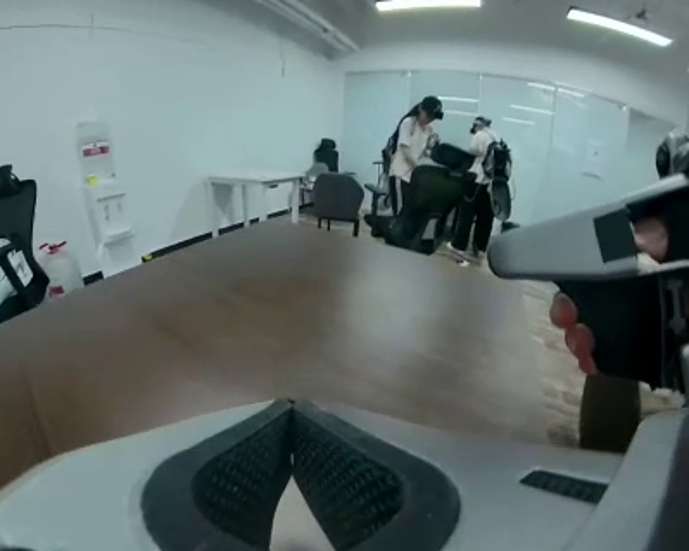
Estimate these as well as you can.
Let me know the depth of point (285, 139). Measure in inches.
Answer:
127.4
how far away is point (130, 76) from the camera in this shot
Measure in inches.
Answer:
52.3
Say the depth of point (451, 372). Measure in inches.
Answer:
13.8
